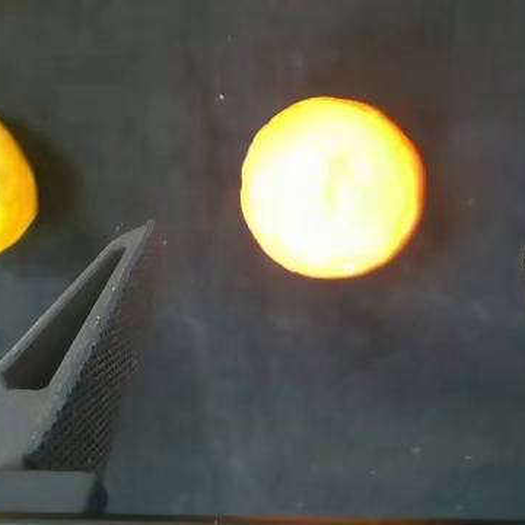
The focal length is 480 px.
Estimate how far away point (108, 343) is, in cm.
9.2
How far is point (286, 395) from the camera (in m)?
0.26
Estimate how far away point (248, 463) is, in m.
0.27
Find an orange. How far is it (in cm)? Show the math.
Pixel: (331, 191)
Edges: (242, 188), (422, 188)
Apparent span = 422 - 242 = 180 px
Actual span ≈ 6.4 cm
Distance from the camera = focal length * actual span / apparent span = 480 * 6.4 / 180 = 17.1 cm
